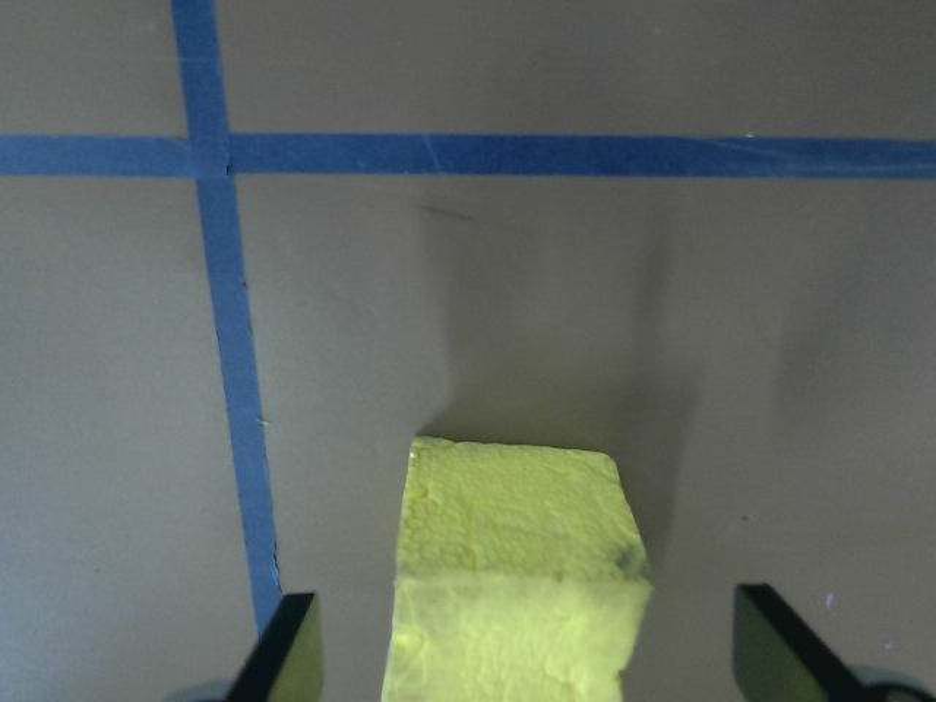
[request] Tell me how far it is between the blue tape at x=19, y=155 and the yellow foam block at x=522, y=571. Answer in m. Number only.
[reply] 0.160
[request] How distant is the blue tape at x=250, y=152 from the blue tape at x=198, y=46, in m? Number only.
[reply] 0.026
